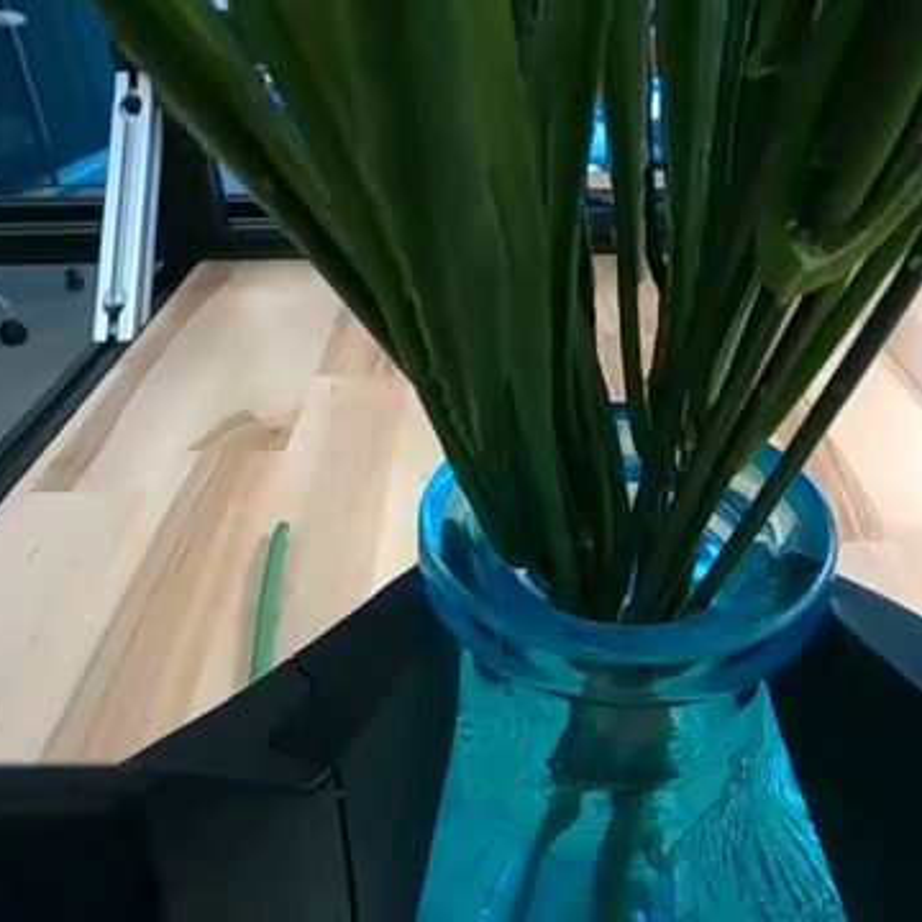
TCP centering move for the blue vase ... left 0.3 centimeters / down 1.4 centimeters
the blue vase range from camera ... 9.4 centimeters
